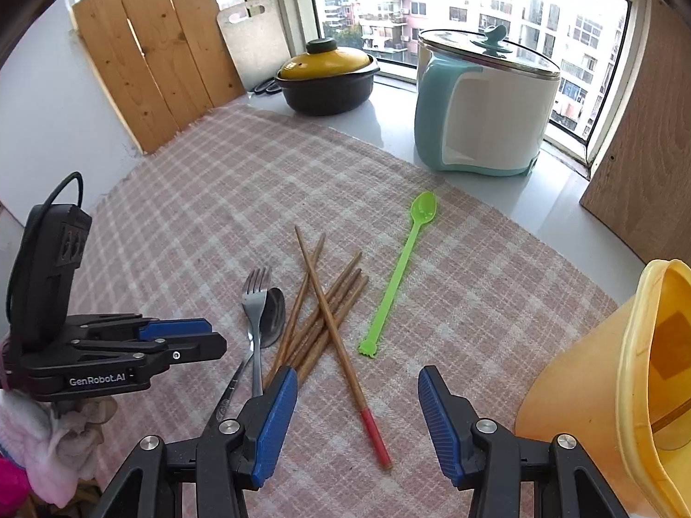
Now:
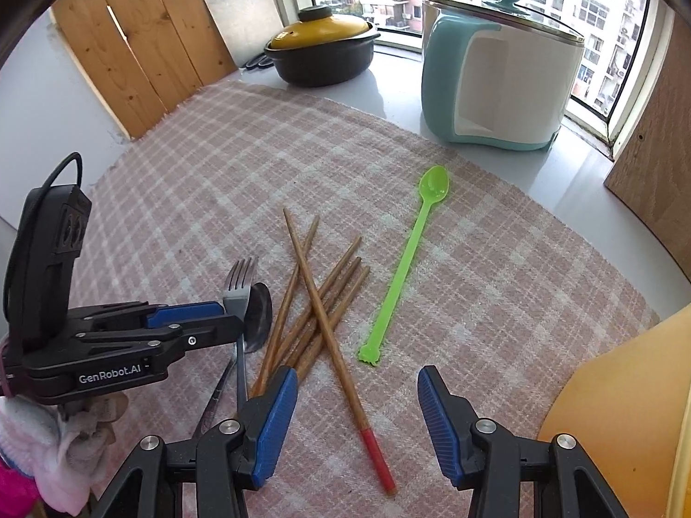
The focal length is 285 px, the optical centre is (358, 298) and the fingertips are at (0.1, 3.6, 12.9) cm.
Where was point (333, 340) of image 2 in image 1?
[338, 336]
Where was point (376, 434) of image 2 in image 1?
[374, 415]
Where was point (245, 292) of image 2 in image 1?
[262, 295]
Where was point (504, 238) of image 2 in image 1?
[483, 253]
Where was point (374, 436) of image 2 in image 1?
[373, 418]
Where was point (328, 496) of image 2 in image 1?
[331, 473]
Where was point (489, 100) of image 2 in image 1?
[473, 133]
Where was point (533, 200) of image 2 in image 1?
[510, 220]
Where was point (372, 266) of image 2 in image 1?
[370, 276]
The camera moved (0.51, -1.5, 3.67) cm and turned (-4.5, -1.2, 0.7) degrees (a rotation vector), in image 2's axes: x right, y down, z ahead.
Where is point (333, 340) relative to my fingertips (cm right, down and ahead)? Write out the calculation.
Same point in image 1: (338, 336)
Lens distortion: small
Without the rotation = (338, 336) rotated by (4.5, 1.2, -0.7) degrees = (344, 314)
Shift in y = 314 − 340 = -26 px
Pixels from centre = 314 − 298 = 16 px
Depth = (focal length × move down − pixels from centre × move ahead) ÷ shift = (285 × (-1.5) − 16 × 3.67) ÷ (-26) = (-427.5 − 58.72) ÷ (-26) = -486.22 ÷ (-26) = 18.7 cm
Right of the camera = (x − centre x) × depth ÷ focal length = (333 − 358) × 18.7 ÷ 285 = -1.6 cm
Down from the camera = (y − centre y) × depth ÷ focal length = (340 − 298) × 18.7 ÷ 285 = 2.8 cm
From the fingertips = (right, down, depth) − fingertips = (-1.6, 2.8, 18.7) − (0.1, 3.6, 12.9) = (-1.7, -0.8, 5.8) cm
If I closed now, would that point be between the fingertips? no
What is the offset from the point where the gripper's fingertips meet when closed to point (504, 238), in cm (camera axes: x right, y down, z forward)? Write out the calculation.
Same point in image 1: (483, 253)
Lens distortion: too large to triangulate
Depth by eye ≈ 19.9 cm
Right of the camera ≈ 11.4 cm
Down from the camera ≈ -4.7 cm
From the fingertips = (right, down, depth) − fingertips = (11.4, -4.7, 19.9) − (0.1, 3.6, 12.9) = (11.3, -8.3, 7.0) cm
If I closed now, would that point be between the fingertips? no
